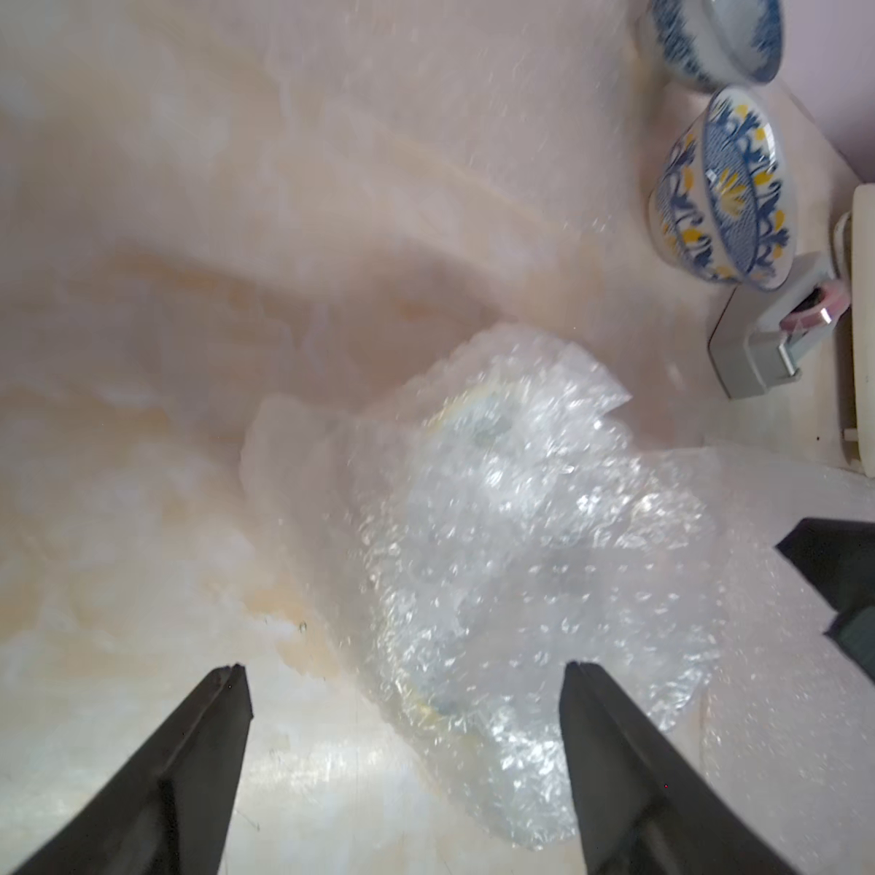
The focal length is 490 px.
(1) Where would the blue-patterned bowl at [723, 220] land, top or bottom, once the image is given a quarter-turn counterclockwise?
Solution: top
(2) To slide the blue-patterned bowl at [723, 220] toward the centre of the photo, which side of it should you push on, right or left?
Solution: right
